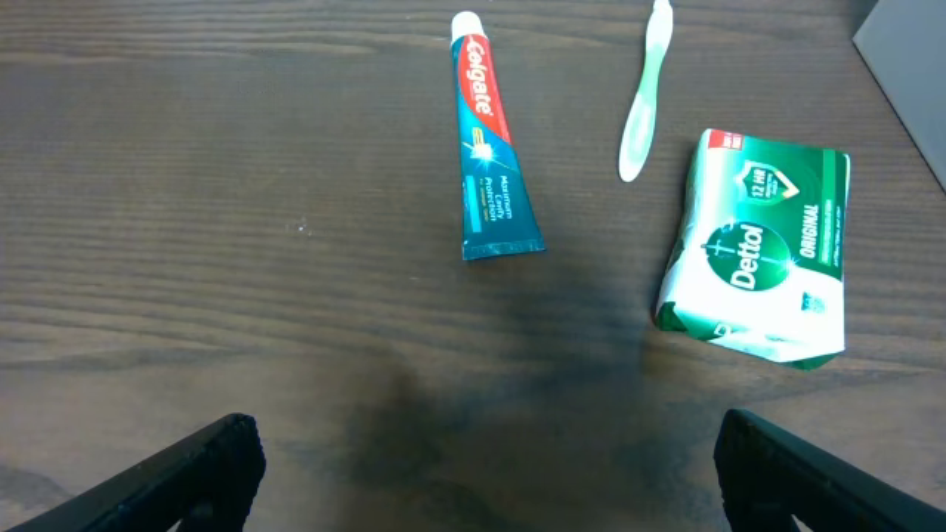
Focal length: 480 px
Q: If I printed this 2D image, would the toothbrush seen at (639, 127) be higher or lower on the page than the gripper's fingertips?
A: higher
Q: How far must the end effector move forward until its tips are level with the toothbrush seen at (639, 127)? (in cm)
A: approx. 16.1 cm
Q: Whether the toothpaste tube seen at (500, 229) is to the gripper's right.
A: yes
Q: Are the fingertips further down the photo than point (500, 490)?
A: no
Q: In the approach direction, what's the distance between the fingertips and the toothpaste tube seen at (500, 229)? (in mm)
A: approx. 118 mm
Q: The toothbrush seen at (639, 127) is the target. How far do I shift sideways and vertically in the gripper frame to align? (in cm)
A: 7.7 cm right and 3.2 cm up
